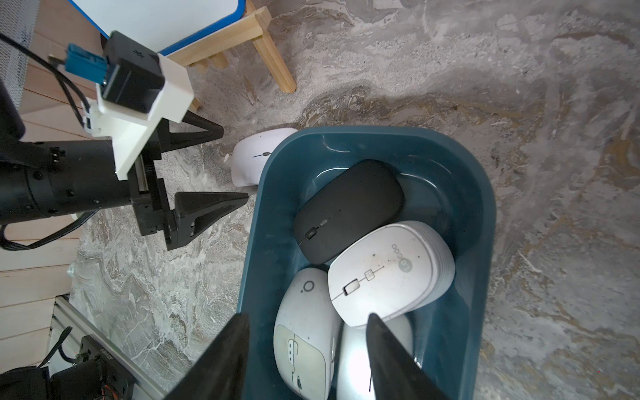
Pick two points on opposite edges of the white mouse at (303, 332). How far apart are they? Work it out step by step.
Real size ≈ 6.1 cm
Endpoints: (274, 328), (337, 338)
Apparent size = √((337 − 274)² + (338 − 328)²) = 64 px
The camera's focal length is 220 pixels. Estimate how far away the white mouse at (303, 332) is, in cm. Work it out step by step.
Depth = focal length × real size ÷ apparent size = 220 × 6.1 ÷ 64 = 21.0 cm
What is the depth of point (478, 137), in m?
0.181
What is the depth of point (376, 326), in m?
0.083
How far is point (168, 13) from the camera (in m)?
0.213
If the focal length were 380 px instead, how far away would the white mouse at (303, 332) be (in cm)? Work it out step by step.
Depth = focal length × real size ÷ apparent size = 380 × 6.1 ÷ 64 = 36.2 cm
